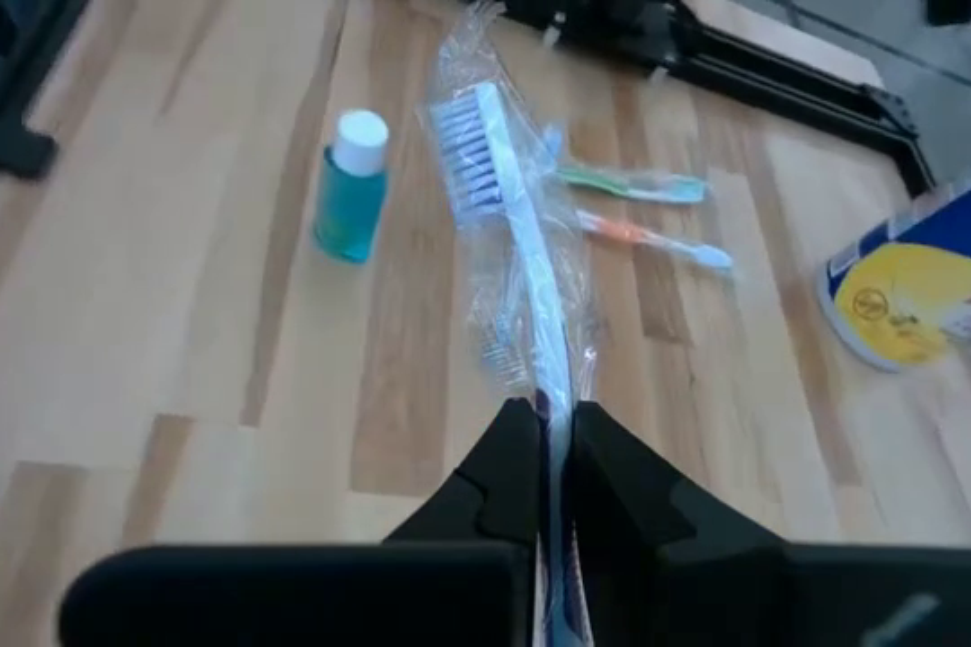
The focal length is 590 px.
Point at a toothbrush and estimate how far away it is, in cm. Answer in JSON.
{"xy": [486, 182], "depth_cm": 11.4}
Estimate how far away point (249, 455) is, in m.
0.266
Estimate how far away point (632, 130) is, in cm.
48.6
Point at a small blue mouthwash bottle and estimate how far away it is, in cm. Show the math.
Position in the image: (355, 178)
Opposite edges: (321, 181), (385, 190)
Span in the image = √((385 - 321)² + (190 - 181)²) = 65 px
Physical span ≈ 3.2 cm
Distance = focal length × physical span / span in the image = 590 × 3.2 / 65 = 29.0 cm
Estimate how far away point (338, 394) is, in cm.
29.3
